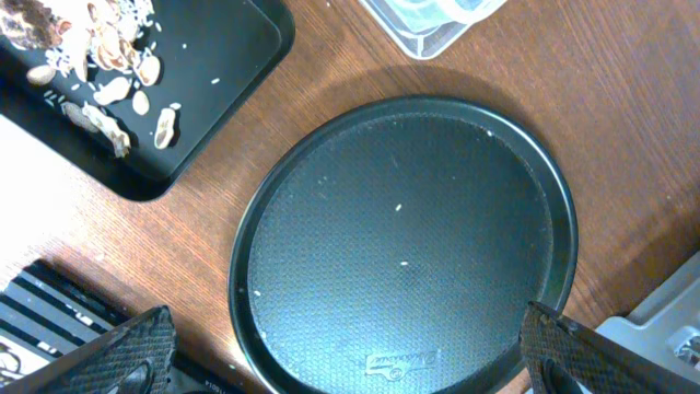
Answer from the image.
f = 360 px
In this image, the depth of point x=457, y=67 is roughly 13.1in.
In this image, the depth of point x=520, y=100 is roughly 13.9in.
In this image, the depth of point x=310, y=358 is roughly 14.7in.
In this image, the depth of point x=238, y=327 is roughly 13.0in.
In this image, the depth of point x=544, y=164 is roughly 14.0in.
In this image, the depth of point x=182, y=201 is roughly 12.4in.
